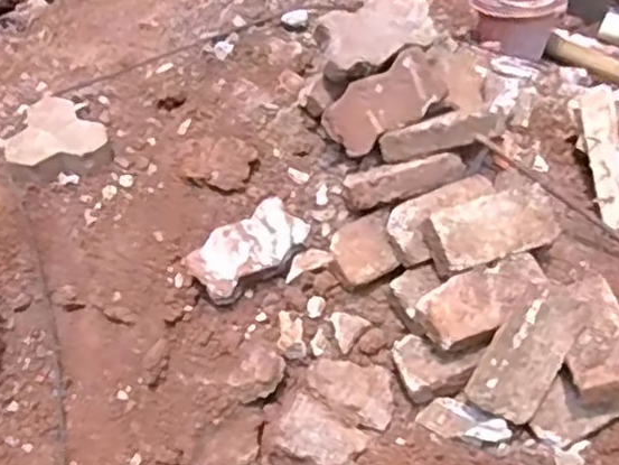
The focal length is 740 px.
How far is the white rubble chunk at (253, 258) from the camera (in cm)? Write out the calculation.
Edges: (200, 285), (300, 218)
Actual size ≈ 22.5 cm
Size in the image = √((300 - 200)² + (285 - 218)²) = 120 px
Depth = focal length × actual size / size in the image = 740 × 22.5 / 120 = 138.8 cm
